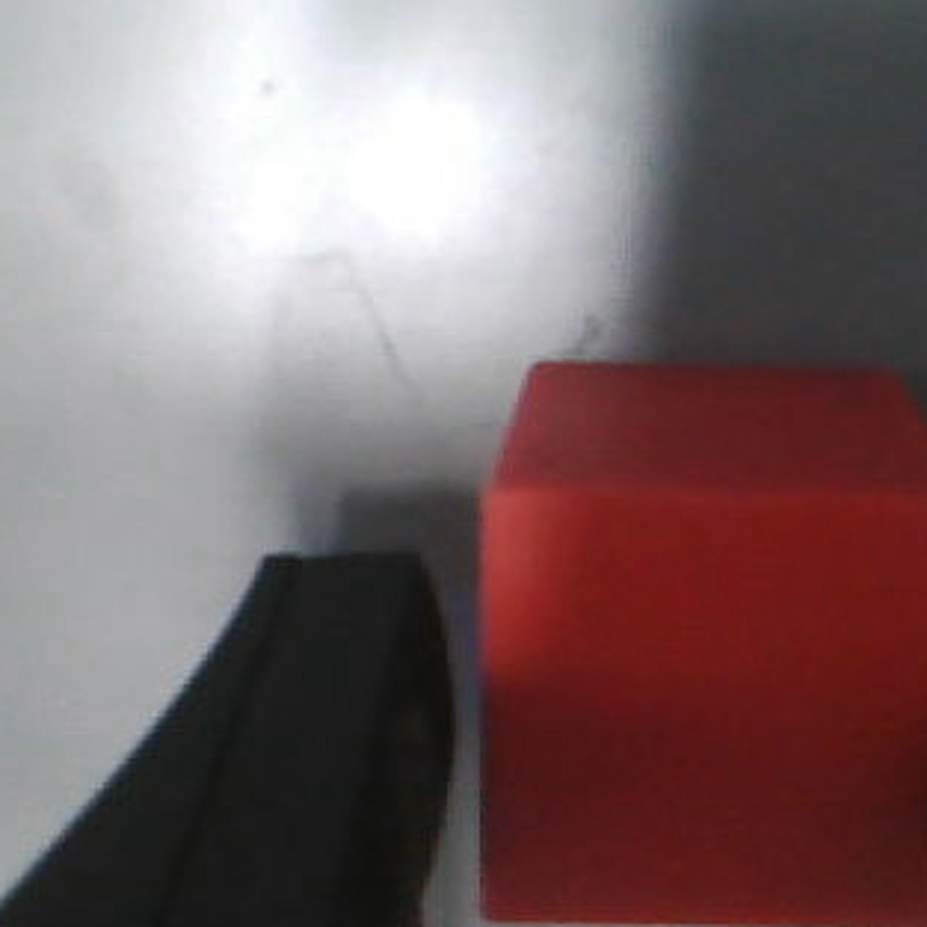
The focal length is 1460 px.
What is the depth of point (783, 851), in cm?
10.9
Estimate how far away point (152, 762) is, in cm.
8.8
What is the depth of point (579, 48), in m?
0.128
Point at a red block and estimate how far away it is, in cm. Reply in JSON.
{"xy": [730, 546], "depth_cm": 10.5}
